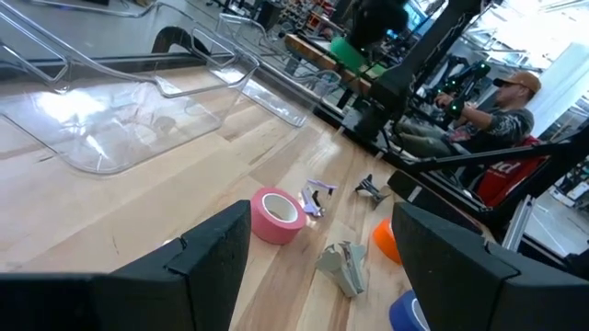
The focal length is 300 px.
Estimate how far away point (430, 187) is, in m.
0.724
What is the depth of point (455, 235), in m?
0.077
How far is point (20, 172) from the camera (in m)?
0.236
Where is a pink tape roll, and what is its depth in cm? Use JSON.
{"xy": [279, 217], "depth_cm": 32.4}
